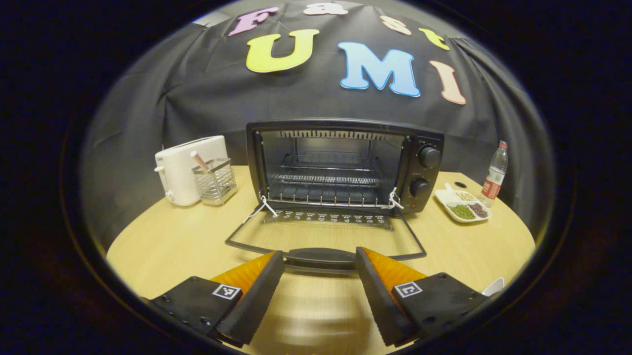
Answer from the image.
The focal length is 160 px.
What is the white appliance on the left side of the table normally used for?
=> Toasting bread
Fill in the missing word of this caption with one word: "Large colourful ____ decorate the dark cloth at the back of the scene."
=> letters
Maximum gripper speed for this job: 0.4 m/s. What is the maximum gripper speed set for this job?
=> 0.4 m/s
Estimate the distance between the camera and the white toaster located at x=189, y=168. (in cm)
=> 31.2
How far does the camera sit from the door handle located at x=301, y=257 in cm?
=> 17.0
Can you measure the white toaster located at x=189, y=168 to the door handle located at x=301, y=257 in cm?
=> 36.7
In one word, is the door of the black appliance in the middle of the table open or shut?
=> Open
